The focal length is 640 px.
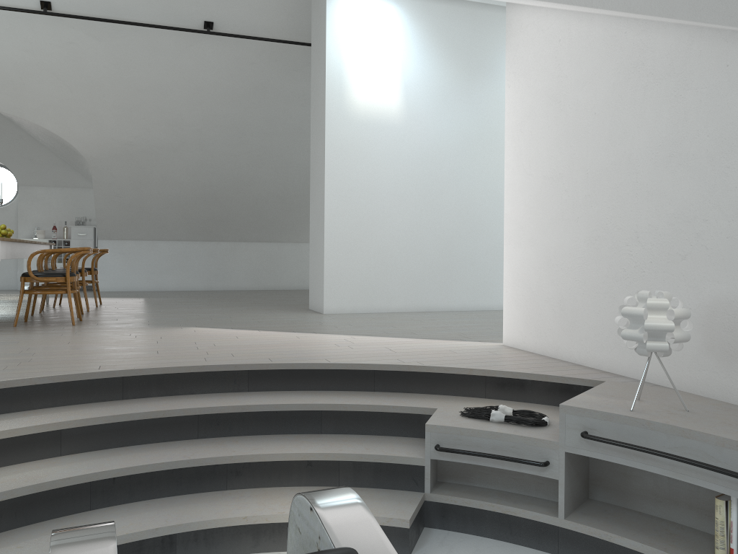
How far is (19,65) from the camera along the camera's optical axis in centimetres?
821

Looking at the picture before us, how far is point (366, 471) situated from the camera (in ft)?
10.8

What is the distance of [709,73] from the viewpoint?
3.09 m

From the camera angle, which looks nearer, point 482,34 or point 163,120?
point 482,34

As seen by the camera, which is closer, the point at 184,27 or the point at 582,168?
the point at 582,168

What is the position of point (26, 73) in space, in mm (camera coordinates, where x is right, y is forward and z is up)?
(-4463, 8320, 2402)

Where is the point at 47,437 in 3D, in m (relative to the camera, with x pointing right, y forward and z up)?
(-1.59, 3.16, -0.89)

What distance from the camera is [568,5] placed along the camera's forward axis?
3064 mm

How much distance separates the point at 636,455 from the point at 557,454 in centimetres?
36

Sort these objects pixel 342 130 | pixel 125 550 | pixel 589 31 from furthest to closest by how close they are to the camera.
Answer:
pixel 342 130
pixel 589 31
pixel 125 550

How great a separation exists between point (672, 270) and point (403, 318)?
3.81 m

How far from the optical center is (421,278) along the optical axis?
771 centimetres

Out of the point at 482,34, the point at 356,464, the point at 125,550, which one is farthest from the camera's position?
the point at 482,34

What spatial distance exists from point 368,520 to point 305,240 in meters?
10.8

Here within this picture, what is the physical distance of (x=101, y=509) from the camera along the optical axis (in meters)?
2.97

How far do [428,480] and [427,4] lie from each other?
20.2 ft

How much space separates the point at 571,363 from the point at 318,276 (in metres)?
4.03

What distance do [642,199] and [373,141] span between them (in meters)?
4.38

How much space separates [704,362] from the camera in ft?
10.2

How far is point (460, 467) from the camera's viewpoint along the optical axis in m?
3.35

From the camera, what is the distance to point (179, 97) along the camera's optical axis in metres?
9.08

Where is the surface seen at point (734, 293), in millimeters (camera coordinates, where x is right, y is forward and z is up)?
(1689, 2951, -167)

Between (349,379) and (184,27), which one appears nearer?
(349,379)
